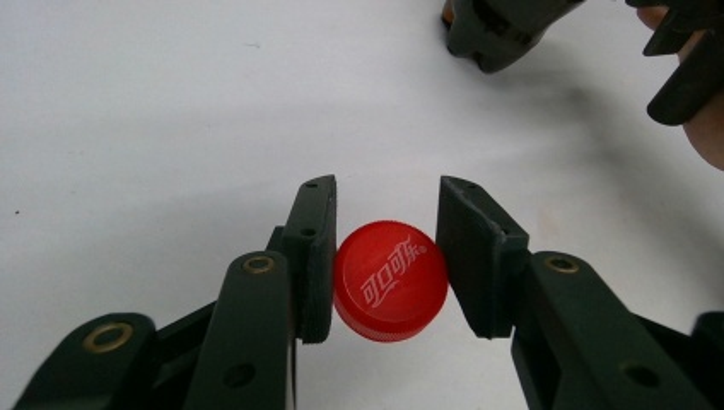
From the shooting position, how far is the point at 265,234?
0.154m

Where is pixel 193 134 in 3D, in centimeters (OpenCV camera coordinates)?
(-7.0, -3.0, 15.4)

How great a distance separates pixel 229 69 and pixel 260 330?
0.145 m

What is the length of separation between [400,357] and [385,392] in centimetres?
1.5

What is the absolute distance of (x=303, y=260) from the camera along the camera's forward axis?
81 millimetres

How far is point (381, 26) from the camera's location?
218 millimetres

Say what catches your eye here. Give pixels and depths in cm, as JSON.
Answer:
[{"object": "red cap", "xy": [390, 279], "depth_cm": 9.6}]

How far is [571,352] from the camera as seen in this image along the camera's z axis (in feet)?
0.184

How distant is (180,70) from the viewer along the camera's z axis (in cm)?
15.9

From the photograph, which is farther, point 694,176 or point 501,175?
point 694,176

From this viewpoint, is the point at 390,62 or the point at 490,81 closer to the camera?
the point at 390,62

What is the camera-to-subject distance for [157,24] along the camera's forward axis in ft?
0.530

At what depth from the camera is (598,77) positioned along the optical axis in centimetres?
30.3

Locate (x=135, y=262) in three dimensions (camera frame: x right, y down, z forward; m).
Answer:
(-0.081, 0.020, 0.132)

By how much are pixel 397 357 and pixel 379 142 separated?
0.104 m

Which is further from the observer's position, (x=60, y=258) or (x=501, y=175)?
(x=501, y=175)

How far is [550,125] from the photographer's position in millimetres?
257

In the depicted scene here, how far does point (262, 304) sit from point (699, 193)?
1.298 ft
